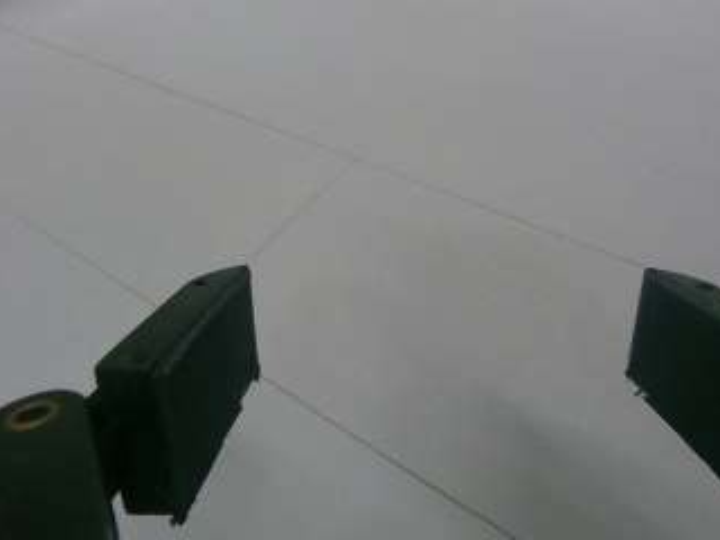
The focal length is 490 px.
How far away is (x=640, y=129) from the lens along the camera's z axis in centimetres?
19.5

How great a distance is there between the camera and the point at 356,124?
217 mm

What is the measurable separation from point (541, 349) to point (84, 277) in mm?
155

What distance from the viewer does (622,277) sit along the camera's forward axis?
150mm

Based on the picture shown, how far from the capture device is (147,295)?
0.170 m

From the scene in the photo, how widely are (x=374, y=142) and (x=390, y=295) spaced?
8.0cm

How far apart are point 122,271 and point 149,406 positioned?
5.01 inches

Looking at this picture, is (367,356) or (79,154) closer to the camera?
(367,356)

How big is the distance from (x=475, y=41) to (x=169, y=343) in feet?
0.789

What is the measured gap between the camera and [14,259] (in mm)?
188

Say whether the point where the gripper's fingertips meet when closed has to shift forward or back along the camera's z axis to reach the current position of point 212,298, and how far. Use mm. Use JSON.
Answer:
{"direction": "back", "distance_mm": 28}

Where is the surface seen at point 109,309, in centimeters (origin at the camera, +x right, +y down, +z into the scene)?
(-8.2, 1.3, 16.8)

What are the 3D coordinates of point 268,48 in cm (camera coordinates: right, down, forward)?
(-4.9, -12.0, 26.9)

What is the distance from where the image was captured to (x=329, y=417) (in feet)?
0.440

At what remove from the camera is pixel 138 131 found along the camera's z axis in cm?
23.2

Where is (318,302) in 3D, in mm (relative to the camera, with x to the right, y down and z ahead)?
(-13, 10, 159)

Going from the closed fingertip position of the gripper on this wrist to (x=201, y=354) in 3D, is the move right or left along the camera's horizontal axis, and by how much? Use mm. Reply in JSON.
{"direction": "left", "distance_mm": 41}

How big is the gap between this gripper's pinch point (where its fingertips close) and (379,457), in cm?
4.6

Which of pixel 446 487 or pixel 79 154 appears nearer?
pixel 446 487

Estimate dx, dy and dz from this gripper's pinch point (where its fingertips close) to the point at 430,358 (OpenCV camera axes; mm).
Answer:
(3, 19, 30)

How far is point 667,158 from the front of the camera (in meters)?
0.182

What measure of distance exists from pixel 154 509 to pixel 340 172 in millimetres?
149

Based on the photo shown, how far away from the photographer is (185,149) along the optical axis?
0.720 feet

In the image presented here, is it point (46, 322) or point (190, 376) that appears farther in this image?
point (46, 322)

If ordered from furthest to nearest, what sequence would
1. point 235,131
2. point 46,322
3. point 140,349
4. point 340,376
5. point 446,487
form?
point 235,131 → point 46,322 → point 340,376 → point 446,487 → point 140,349

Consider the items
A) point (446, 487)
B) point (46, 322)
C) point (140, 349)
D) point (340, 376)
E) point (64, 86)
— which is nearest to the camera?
point (140, 349)

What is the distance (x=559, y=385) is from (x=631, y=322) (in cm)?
3.2
